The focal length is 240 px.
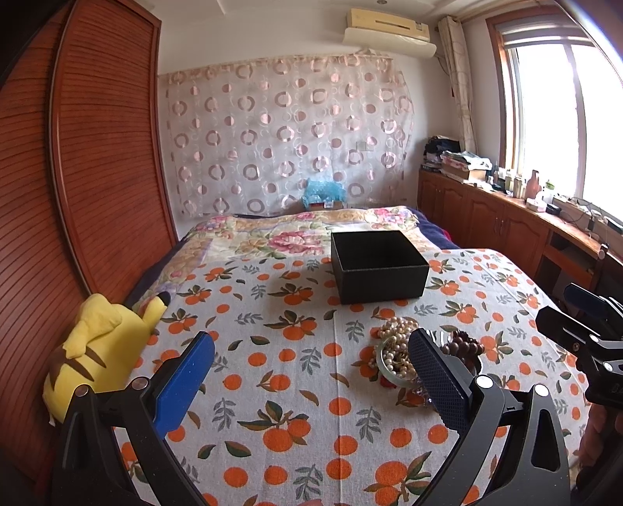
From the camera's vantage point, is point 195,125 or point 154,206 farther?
point 195,125

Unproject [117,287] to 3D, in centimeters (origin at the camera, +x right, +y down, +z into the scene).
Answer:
(-75.5, 8.9, 70.2)

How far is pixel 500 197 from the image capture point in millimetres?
1161

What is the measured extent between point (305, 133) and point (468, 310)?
6.645ft

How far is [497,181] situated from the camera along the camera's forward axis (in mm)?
1406

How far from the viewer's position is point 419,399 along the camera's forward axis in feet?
0.641

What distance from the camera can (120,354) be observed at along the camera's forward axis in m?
0.404

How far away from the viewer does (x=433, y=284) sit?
36.3 centimetres

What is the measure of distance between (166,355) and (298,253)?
86.8 cm

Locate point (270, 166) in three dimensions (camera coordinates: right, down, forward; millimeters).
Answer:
(-361, -877, 1988)

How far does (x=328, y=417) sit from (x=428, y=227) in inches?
54.32

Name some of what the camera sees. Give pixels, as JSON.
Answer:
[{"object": "box", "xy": [377, 269]}]

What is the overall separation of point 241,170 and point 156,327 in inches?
77.02

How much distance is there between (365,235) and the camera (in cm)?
41.3

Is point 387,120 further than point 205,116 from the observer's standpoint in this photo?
Yes

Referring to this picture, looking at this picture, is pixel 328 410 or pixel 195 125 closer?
pixel 328 410

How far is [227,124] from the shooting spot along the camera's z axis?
5.732 ft

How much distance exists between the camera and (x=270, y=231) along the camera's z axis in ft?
4.450
